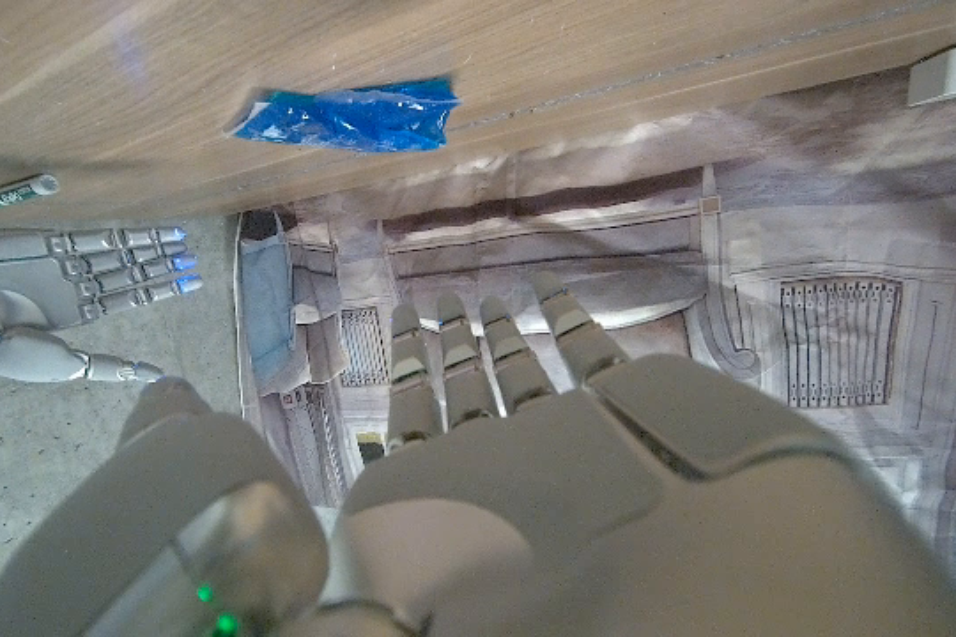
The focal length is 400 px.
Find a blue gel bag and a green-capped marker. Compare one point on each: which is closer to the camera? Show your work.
Blue gel bag: pixel (342, 117), depth: about 32.6 cm
Green-capped marker: pixel (15, 186), depth: about 44.5 cm
Depths: 32.6 < 44.5
Closer to the camera: blue gel bag
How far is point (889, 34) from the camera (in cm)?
36.9
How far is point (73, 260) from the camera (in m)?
0.378
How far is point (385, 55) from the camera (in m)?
0.264
